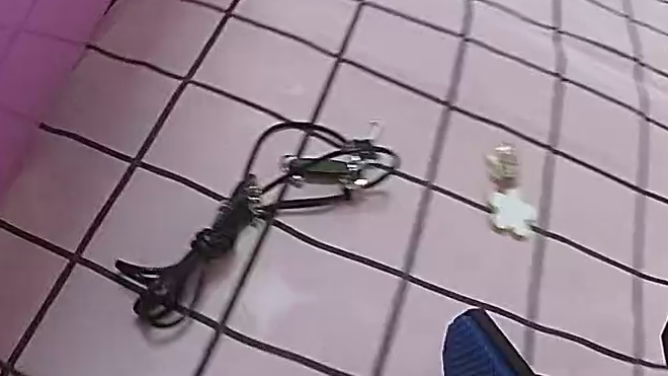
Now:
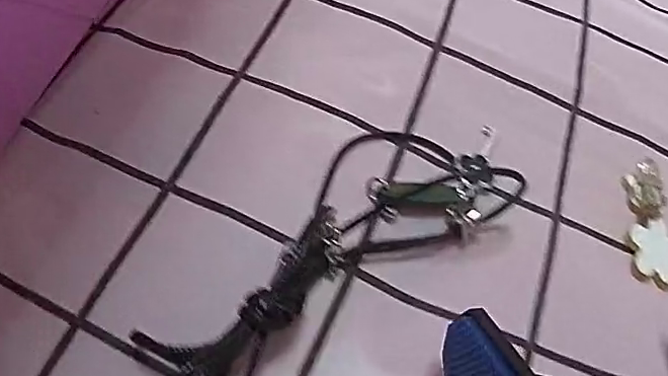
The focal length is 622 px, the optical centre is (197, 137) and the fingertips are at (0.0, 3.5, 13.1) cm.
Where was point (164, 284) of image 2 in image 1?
[135, 230]
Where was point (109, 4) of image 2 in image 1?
[93, 28]
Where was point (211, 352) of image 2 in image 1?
[172, 271]
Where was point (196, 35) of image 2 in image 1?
[154, 50]
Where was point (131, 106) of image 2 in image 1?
[106, 104]
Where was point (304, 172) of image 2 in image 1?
[234, 151]
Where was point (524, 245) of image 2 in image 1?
[402, 205]
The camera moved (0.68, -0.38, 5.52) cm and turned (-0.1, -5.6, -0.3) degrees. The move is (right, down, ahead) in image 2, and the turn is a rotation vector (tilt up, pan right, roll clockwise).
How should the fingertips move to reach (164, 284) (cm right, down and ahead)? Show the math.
Match in image 1: (135, 230)
Lens distortion: small
Corrected for the turn = (135, 230) rotated by (0.1, 5.6, 0.3) degrees = (196, 228)
Parallax in y = 228 - 284 = -56 px
Pixels from centre = 228 - 137 = 91 px
Depth = (focal length * move down - pixels from centre * move ahead) / parallax = (622 * (-0.38) - 91 * 5.52) / (-56) = (-236.36 - 502.32) / (-56) = -738.68 / (-56) = 13.2 cm
Right of the camera = (x - centre x) * depth / focal length = (164 - 197) * 13.2 / 622 = -0.7 cm
Down from the camera = (y - centre y) * depth / focal length = (284 - 137) * 13.2 / 622 = 3.1 cm
Offset = (right, down, depth) - fingertips = (-0.7, 3.1, 13.2) - (0.0, 3.5, 13.1) = (-0.7, -0.4, 0.1) cm
Is that point where the fingertips would close? yes
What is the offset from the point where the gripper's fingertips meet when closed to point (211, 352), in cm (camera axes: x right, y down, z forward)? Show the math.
Match in image 1: (172, 271)
Lens distortion: small
Corrected for the turn = (172, 271) rotated by (0.1, 5.6, 0.3) degrees = (232, 270)
Parallax in y = 270 - 352 = -82 px
Pixels from centre = 270 - 137 = 133 px
Depth = (focal length * move down - pixels from centre * move ahead) / parallax = (622 * (-0.38) - 133 * 5.52) / (-82) = (-236.36 - 734.16) / (-82) = -970.52 / (-82) = 11.8 cm
Right of the camera ~ 0.3 cm
Down from the camera ~ 4.3 cm
Offset = (right, down, depth) - fingertips = (0.3, 4.3, 11.8) - (0.0, 3.5, 13.1) = (0.3, 0.8, -1.3) cm
Is that point where the fingertips would close? yes
